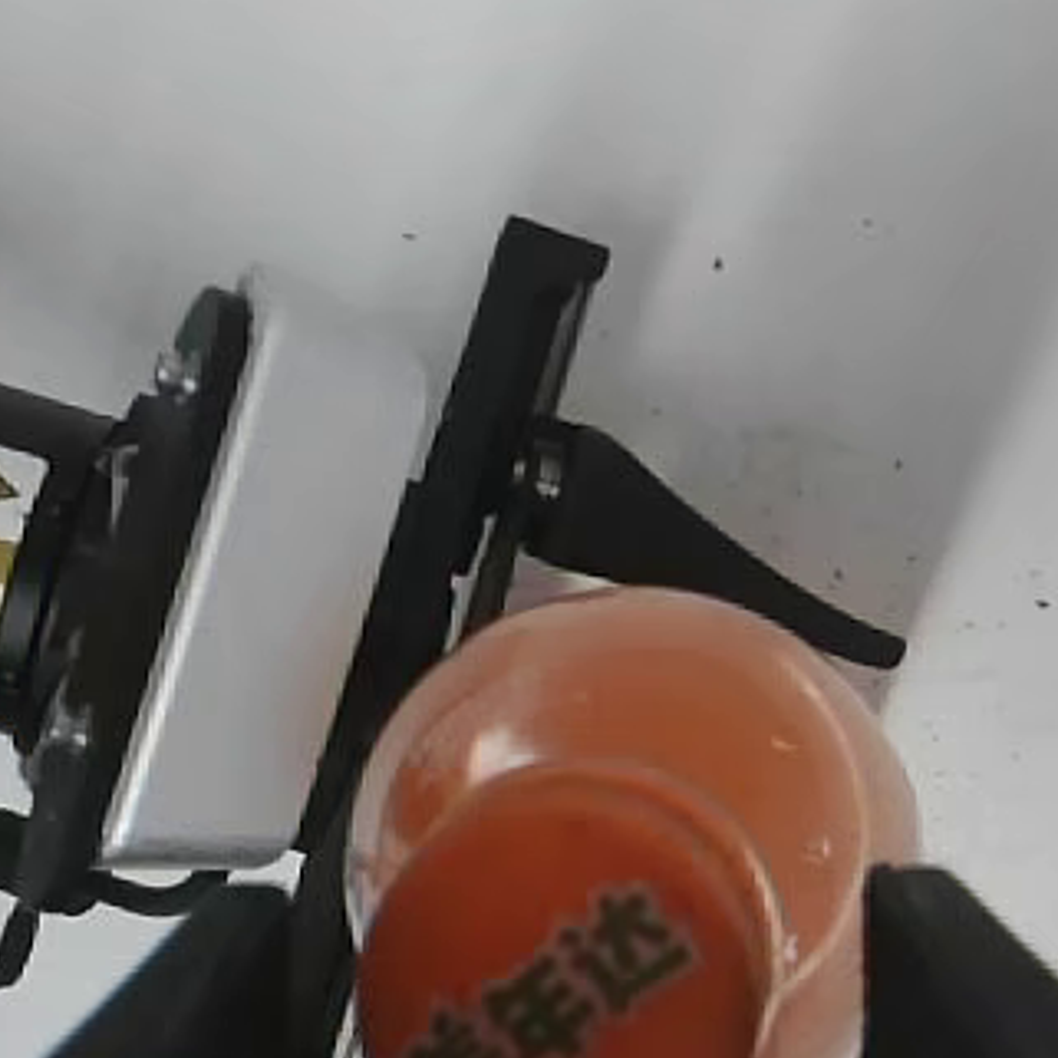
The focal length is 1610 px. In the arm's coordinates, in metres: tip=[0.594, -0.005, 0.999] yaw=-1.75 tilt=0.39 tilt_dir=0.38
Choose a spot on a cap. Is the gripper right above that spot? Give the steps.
Cap: at (561, 987)
Where the gripper would land: (578, 996)
Gap right in the picture ~ 0.001 m
Gap up in the picture ~ 0.004 m
Picture right, in the arm's axes = (cos(yaw), sin(yaw)) = (cos(-1.75), sin(-1.75)) = (-0.178, -0.984)
Picture up, in the arm's axes = (-sin(yaw), cos(yaw)) = (0.984, -0.178)
Move = gap right * picture right + gap up * picture up = 0.001 * (-0.178, -0.984) + 0.004 * (0.984, -0.178) = (0.004, -0.002) m
Target = tip + move = (0.594, -0.005) + (0.004, -0.002) = (0.598, -0.007) m
Length of the move = sqrt(0.004**2 + (-0.002)**2) = 0.004 m
Lined up (within 0.02 m)? 0.004 < 0.02, so yes
